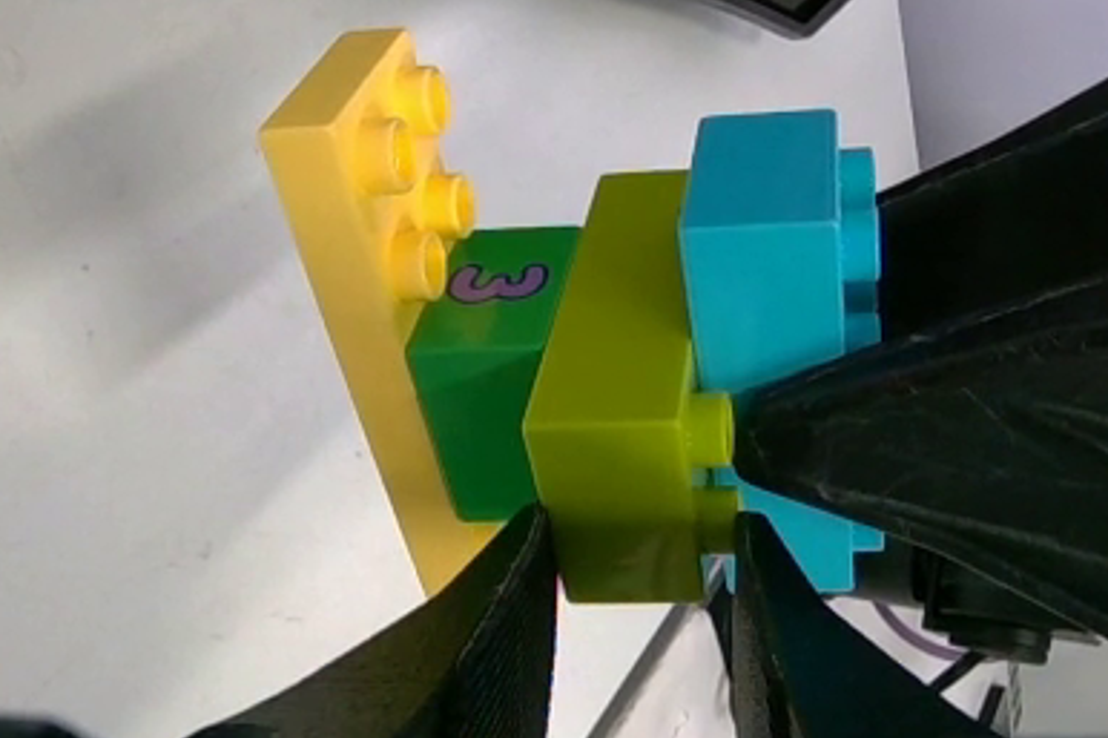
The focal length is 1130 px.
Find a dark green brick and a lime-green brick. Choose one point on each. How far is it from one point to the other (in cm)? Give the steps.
Dark green brick: pixel (472, 374), depth ≈ 14.5 cm
Lime-green brick: pixel (615, 374), depth ≈ 13.3 cm
Gap across the image ≈ 1.9 cm
Depth gap = 14.5 − 13.3 = 1.2 cm
Straight-line distance = √(gap across the image² + depth gap²) = √(1.9² + 1.2²) = 2.2 cm
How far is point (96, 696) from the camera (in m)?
0.236
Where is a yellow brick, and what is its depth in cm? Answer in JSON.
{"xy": [363, 245], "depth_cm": 13.7}
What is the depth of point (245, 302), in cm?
26.2
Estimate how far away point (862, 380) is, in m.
0.130
